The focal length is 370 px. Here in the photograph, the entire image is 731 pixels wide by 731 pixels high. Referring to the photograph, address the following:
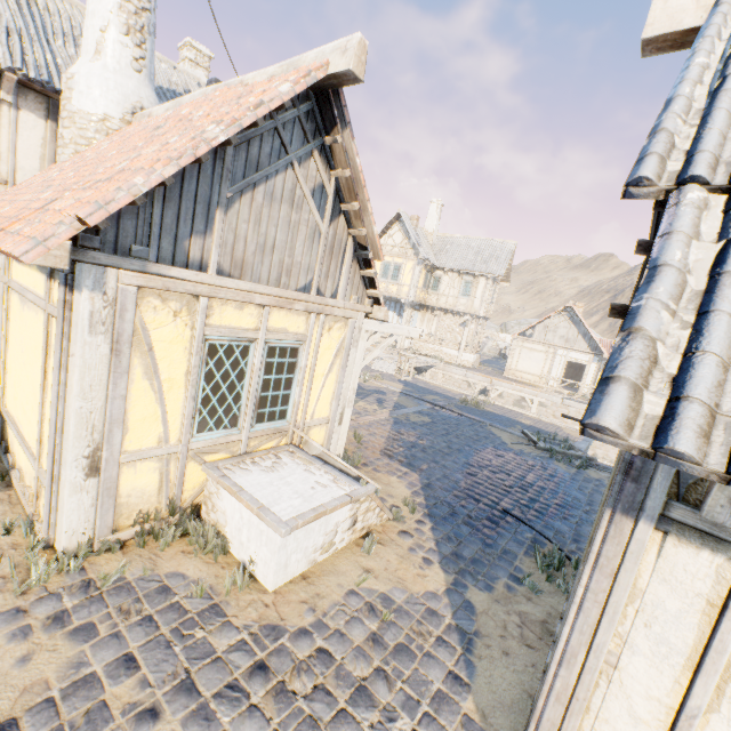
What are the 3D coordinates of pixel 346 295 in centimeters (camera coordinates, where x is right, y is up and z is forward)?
(-31, 116, 604)

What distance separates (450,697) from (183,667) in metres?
2.29

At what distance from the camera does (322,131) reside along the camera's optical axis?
4.77 metres

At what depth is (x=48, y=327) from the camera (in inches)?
147

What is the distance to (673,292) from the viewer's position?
1371mm

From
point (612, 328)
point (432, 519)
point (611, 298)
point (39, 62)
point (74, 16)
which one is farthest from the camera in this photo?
point (611, 298)

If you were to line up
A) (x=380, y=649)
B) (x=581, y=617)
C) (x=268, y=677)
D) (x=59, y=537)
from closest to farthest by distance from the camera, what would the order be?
(x=581, y=617) < (x=268, y=677) < (x=380, y=649) < (x=59, y=537)

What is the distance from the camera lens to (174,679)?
2889mm

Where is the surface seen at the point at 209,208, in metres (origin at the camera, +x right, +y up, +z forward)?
(-1.69, 1.70, 3.96)

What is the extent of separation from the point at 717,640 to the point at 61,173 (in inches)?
342

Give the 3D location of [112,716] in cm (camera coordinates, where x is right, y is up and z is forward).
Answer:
(-178, -247, 257)

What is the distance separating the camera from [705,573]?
1.87 meters

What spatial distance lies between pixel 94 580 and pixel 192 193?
399cm

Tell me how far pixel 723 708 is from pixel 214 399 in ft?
15.8

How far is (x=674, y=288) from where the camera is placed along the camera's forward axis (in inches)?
54.3

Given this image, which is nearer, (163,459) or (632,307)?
(632,307)

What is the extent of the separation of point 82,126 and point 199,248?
5598 millimetres

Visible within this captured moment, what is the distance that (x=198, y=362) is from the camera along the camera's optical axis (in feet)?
14.0

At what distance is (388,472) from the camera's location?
7316 mm

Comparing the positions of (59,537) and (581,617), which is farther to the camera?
(59,537)

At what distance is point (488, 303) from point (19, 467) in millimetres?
27873

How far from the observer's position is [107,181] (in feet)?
11.4

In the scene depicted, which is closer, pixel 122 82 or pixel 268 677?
pixel 268 677
